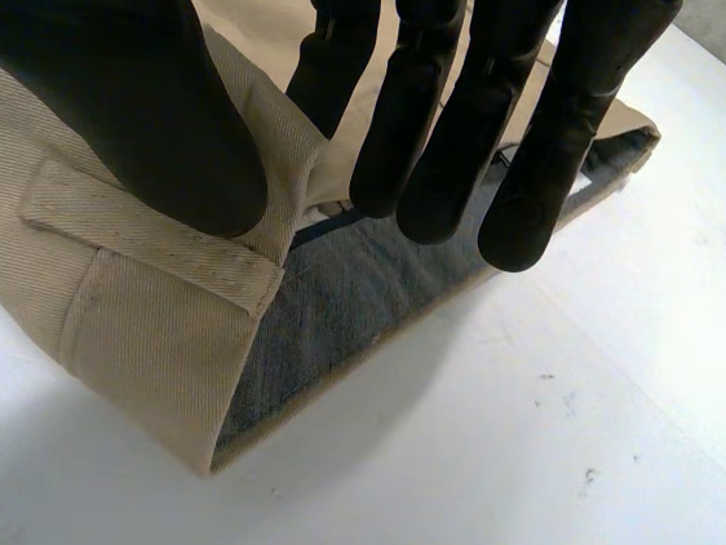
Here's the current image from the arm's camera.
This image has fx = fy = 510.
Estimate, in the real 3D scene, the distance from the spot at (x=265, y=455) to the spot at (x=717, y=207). 33 centimeters
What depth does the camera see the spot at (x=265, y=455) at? 13 centimeters
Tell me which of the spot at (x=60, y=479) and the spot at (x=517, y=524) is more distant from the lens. The spot at (x=517, y=524)
